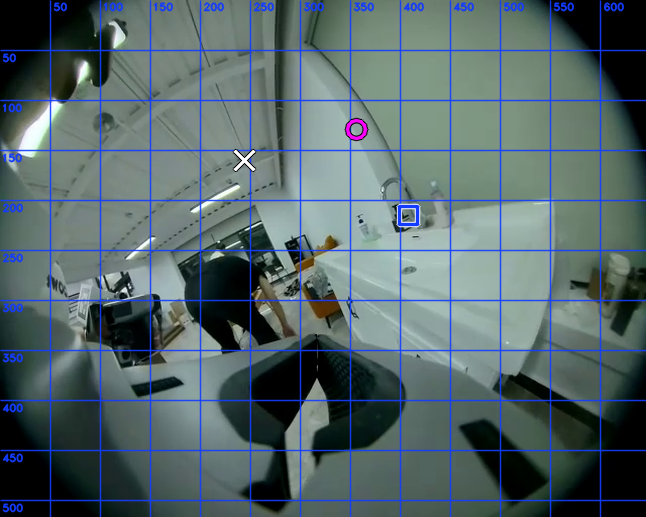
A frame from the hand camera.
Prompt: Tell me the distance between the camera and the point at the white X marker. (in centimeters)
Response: 249 centimetres.

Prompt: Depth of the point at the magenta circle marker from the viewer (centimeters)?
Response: 76 centimetres.

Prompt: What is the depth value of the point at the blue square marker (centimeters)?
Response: 69 centimetres.

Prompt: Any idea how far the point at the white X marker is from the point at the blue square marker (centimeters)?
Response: 317 centimetres.

